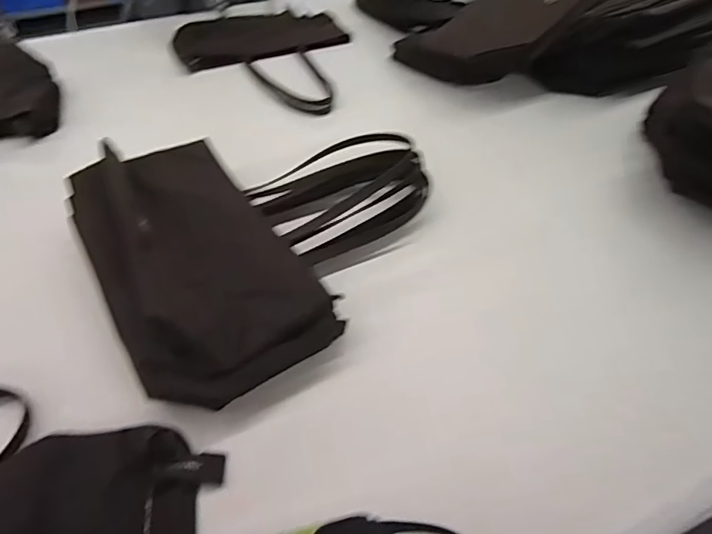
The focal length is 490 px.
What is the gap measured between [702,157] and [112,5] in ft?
4.528

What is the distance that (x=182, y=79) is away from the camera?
104.9 centimetres

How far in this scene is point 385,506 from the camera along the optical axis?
515 mm

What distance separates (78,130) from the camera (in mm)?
898

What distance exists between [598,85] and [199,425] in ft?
3.159

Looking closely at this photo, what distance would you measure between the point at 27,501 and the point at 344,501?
30.3cm

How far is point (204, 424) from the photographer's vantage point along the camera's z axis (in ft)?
1.779

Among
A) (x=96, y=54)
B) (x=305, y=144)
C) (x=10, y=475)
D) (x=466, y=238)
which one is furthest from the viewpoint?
(x=96, y=54)

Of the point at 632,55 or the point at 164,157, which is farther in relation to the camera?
the point at 632,55

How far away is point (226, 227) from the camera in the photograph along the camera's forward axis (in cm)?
69.2

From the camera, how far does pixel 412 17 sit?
48.76 inches

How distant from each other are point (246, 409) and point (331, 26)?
3.258 feet

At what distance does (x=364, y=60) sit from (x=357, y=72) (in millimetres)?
55

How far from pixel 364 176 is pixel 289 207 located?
12.5cm

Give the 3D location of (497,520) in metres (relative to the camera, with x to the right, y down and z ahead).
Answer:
(0.147, 0.264, 0.513)

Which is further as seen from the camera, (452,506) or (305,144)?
(305,144)

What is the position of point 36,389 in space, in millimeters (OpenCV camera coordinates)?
(-378, 145, 583)

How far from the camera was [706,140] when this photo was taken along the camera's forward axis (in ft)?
2.302

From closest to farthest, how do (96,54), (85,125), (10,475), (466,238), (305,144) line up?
(10,475) < (466,238) < (305,144) < (85,125) < (96,54)

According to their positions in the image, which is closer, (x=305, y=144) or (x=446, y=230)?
(x=446, y=230)

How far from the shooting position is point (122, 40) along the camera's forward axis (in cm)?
105.5

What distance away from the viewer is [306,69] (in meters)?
1.067

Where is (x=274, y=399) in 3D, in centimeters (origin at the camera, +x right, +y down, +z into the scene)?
(-9.3, 15.1, 56.2)
